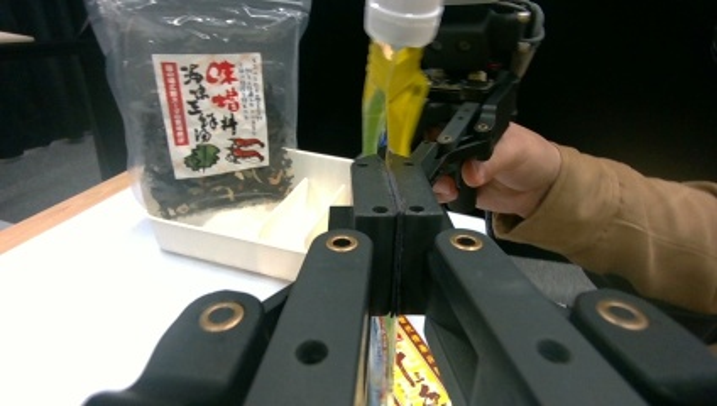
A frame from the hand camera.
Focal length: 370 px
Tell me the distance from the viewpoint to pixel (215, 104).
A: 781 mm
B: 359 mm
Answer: B
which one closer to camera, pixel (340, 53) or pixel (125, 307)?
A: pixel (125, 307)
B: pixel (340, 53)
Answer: A
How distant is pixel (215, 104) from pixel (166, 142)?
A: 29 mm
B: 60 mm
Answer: B
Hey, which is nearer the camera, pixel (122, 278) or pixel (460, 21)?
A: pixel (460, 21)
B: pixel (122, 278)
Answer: A
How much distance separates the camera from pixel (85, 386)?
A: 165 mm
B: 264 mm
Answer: B
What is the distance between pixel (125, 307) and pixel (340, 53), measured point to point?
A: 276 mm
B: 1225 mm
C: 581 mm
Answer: C
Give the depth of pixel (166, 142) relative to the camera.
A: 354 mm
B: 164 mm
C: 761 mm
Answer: A
